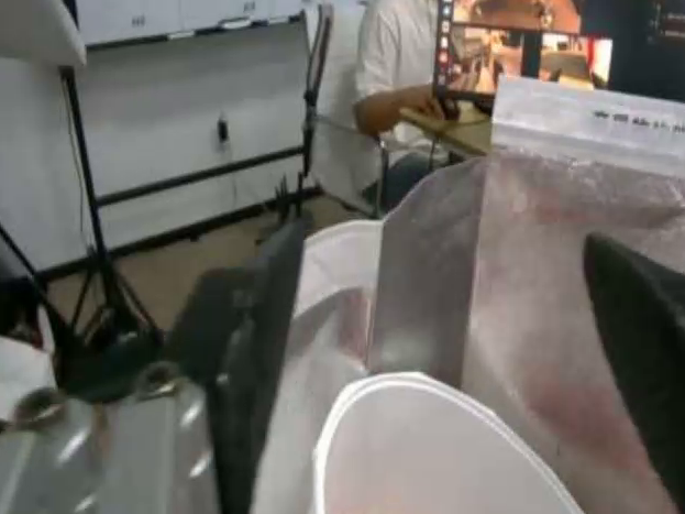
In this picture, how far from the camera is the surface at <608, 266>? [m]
It's 0.12 m away.

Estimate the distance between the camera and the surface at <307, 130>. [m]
2.16 m, roughly.

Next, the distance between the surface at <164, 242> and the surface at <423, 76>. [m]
They're about 1.75 m apart.

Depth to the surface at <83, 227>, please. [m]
Estimated at 2.86 m.

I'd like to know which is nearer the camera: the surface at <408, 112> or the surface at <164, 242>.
That's the surface at <408, 112>.

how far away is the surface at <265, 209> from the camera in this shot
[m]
It's roughly 3.28 m from the lens.

